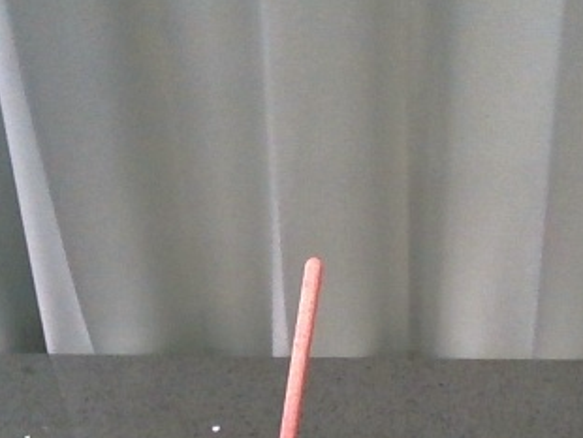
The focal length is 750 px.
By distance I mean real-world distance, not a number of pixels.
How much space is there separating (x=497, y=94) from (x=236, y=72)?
19.4 centimetres

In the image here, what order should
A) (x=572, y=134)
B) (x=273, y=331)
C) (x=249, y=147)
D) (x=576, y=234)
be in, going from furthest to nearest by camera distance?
(x=273, y=331)
(x=249, y=147)
(x=576, y=234)
(x=572, y=134)

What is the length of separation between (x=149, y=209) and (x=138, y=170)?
35mm

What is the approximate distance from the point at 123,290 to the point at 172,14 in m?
0.23

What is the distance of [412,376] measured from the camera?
23.80 inches

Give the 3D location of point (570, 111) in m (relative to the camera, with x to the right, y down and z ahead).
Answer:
(0.195, -0.075, 0.516)

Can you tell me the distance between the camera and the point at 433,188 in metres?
0.59

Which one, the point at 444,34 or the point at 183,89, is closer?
the point at 444,34

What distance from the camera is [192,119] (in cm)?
60.6

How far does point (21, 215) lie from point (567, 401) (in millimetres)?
450

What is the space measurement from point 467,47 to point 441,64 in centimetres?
2.5

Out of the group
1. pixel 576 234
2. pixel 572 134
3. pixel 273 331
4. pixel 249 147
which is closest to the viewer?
pixel 572 134

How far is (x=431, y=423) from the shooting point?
546 mm

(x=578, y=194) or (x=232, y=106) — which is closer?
(x=578, y=194)

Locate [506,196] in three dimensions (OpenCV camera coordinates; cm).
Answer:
(16.2, -1.7, 55.6)

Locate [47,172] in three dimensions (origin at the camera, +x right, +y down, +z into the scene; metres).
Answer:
(-0.180, -0.033, 0.582)

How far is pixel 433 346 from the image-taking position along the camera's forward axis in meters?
0.65

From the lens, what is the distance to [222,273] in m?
0.67

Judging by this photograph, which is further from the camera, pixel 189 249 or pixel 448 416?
pixel 189 249

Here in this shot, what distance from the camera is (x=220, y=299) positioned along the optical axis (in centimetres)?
67.8

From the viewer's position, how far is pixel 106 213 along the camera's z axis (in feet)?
1.99

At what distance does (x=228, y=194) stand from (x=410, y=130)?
160mm

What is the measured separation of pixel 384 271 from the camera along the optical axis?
2.025ft
